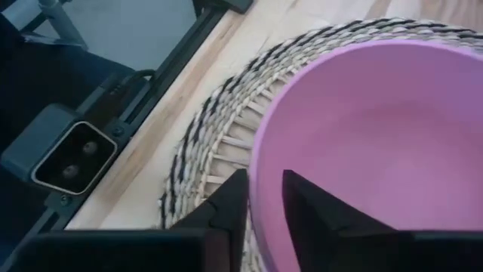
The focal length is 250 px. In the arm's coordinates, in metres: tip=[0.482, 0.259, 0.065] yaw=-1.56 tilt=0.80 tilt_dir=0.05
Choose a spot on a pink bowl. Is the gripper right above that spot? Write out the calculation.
Pink bowl: at (371, 125)
Where the gripper would land: (265, 179)
Gap right in the image ≈ 0.066 m
Gap up in the image ≈ 0.039 m
Image right, in the arm's axes = (cos(yaw), sin(yaw)) = (cos(-1.56), sin(-1.56)) = (0.011, -1.000)
Image up, in the arm's axes = (-sin(yaw), cos(yaw)) = (1.000, 0.011)
Move = gap right · image right + gap up · image up = 0.066 · (0.011, -1.000) + 0.039 · (1.000, 0.011) = (0.040, -0.066) m
New position = tip + move = (0.482, 0.259) + (0.040, -0.066) = (0.522, 0.193) m
Distance to move = √(0.040² + (-0.066)²) = 0.077 m
Lined up (within 0.02 m)? 0.077 ≥ 0.02, so no
